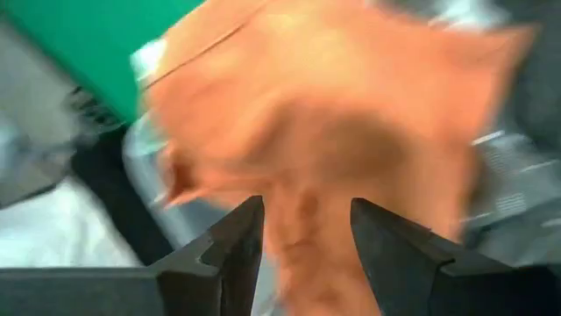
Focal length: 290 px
point (x=385, y=242)-point (x=24, y=233) closer to camera ... Point (x=385, y=242).
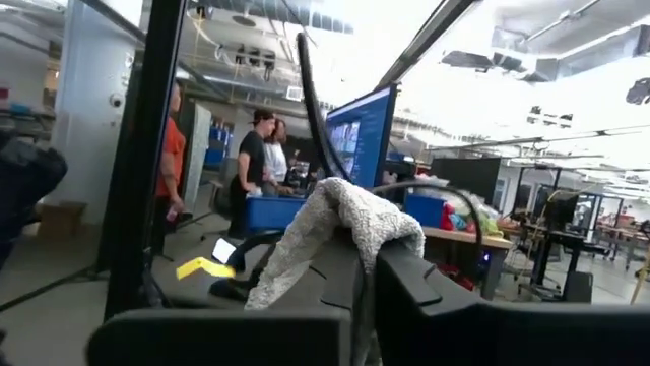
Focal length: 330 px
point (x=248, y=148)-point (x=535, y=282) closer to camera ... Point (x=248, y=148).
